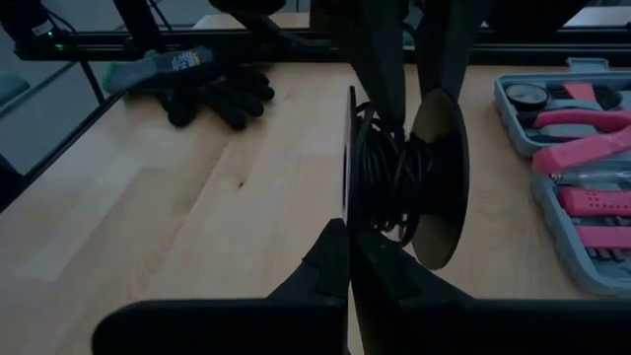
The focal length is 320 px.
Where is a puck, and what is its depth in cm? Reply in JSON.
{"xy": [528, 97], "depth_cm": 33.8}
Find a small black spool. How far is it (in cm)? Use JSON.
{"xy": [408, 176], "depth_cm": 11.9}
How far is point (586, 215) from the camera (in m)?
0.244
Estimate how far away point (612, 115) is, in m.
0.301
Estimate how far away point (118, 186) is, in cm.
33.6
